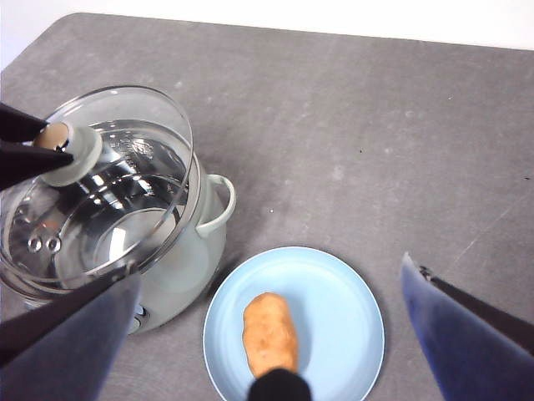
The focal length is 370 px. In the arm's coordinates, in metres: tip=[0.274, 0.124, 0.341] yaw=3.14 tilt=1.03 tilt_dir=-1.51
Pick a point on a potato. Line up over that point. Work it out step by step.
Potato: pixel (270, 332)
Spot straight below the gripper: below the picture
Offset right in the picture ≈ -0.028 m
Offset up in the picture ≈ 0.068 m
Picture right, in the arm's axes = (cos(yaw), sin(yaw)) = (cos(3.14), sin(3.14)) = (-1.000, 0.002)
Picture up, in the arm's axes = (-sin(yaw), cos(yaw)) = (-0.002, -1.000)
Move = offset right * picture right + offset up * picture up = -0.028 * (-1.000, 0.002) + 0.068 * (-0.002, -1.000) = (0.028, -0.068) m
Target = tip + move = (0.274, 0.124) + (0.028, -0.068) = (0.302, 0.056) m
Distance to move = sqrt(0.028^2 + (-0.068)^2) = 0.074 m
Already lined up (within 0.02 m)? 0.074 >= 0.02, so no
